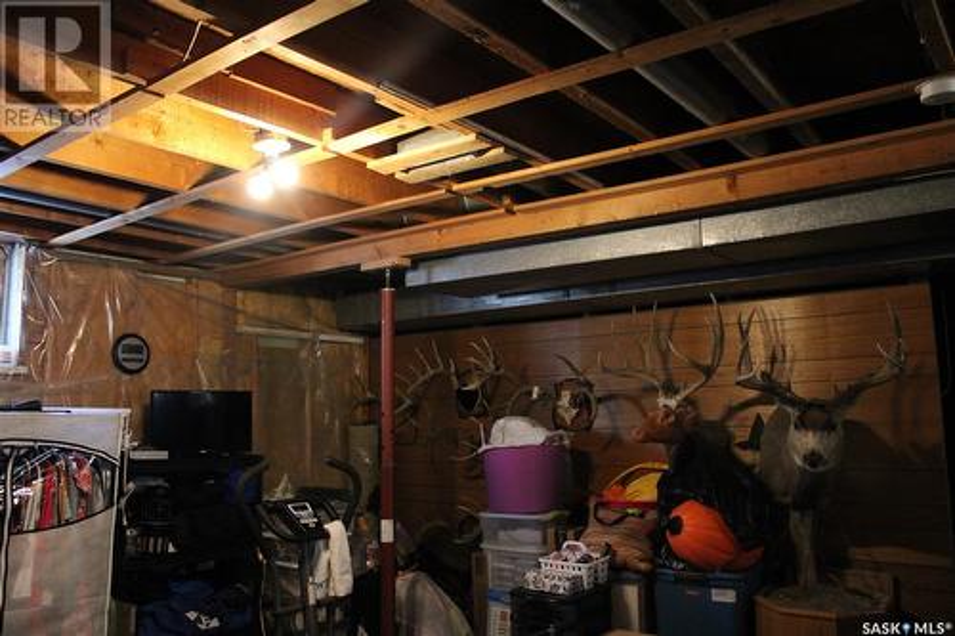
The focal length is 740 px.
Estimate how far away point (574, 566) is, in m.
3.810
